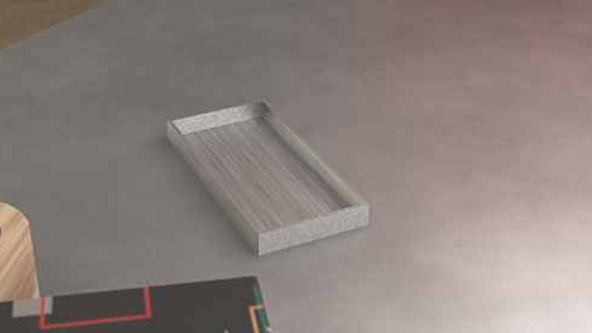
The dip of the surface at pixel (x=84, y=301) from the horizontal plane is 0°.
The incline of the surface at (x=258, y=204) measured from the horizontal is 0°.
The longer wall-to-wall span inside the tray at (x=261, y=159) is 94 millimetres.
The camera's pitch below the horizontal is 32°.
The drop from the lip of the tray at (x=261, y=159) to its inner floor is 8 millimetres.
